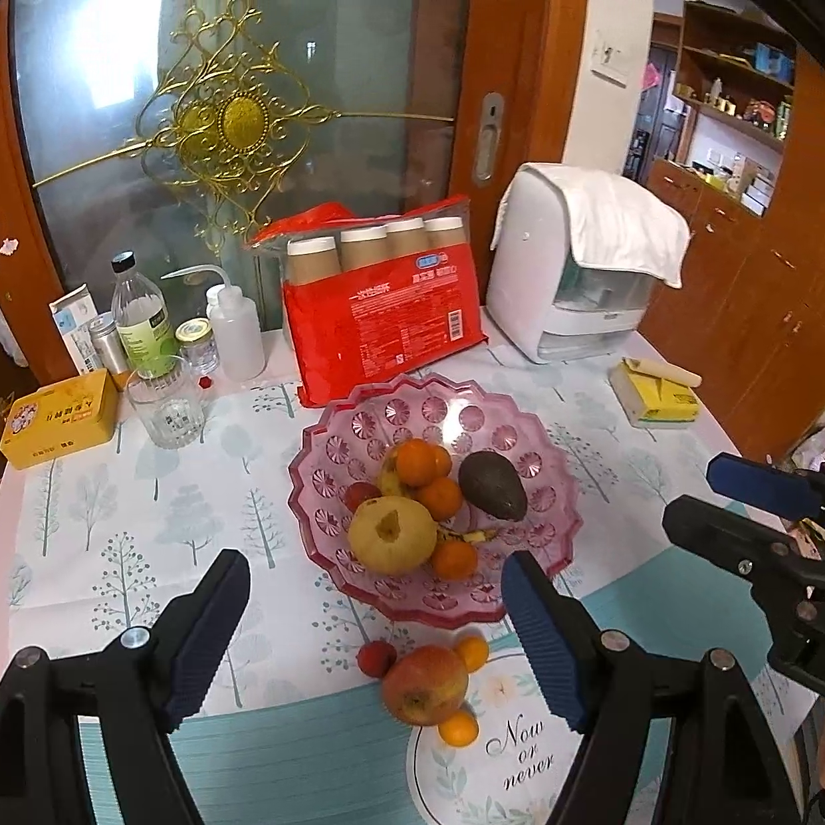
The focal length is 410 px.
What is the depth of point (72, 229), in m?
0.394
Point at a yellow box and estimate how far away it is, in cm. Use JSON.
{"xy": [72, 415], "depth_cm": 42.9}
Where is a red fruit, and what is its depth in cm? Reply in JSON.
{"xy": [378, 655], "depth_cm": 30.6}
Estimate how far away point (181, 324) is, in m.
0.523
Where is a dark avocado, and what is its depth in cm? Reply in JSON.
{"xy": [489, 481], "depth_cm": 38.1}
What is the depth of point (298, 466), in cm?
37.0
